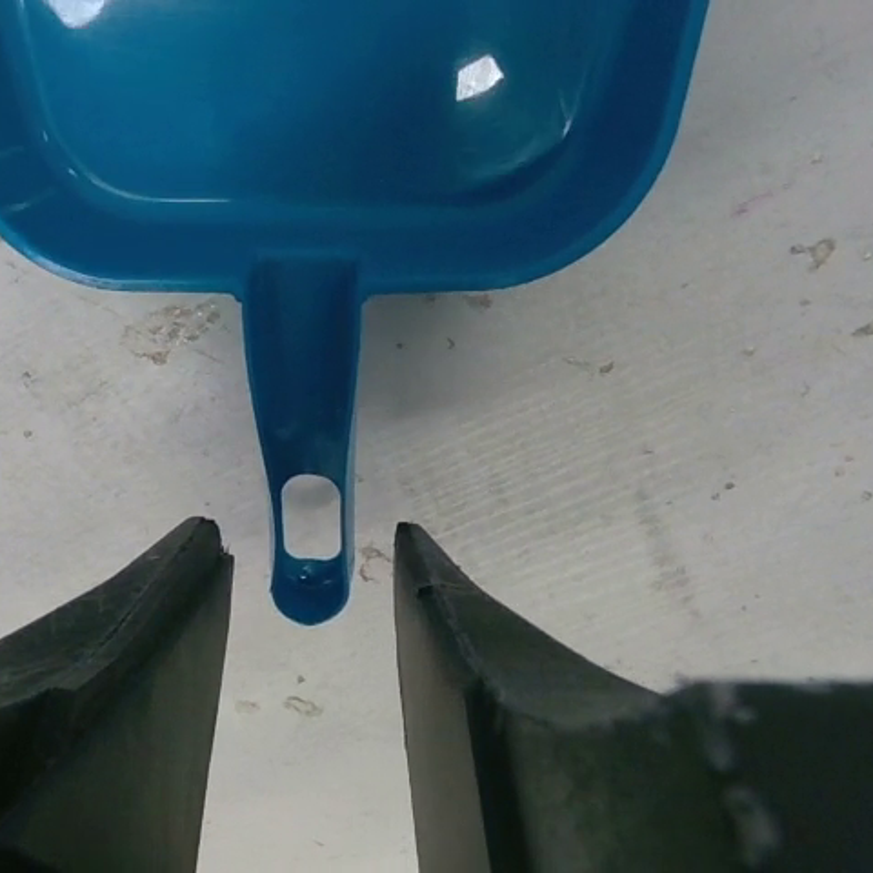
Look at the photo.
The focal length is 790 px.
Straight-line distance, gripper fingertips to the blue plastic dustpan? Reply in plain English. Distance from the fingertips to the blue plastic dustpan: 7.1 cm.
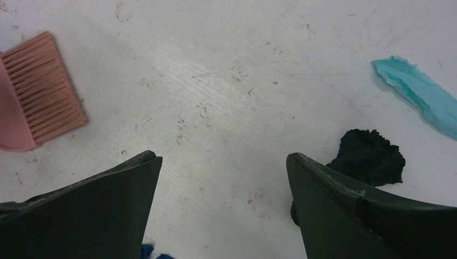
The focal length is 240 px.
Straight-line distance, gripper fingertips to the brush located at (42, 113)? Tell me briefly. Distance from the fingertips to the brush: 24.4 cm.
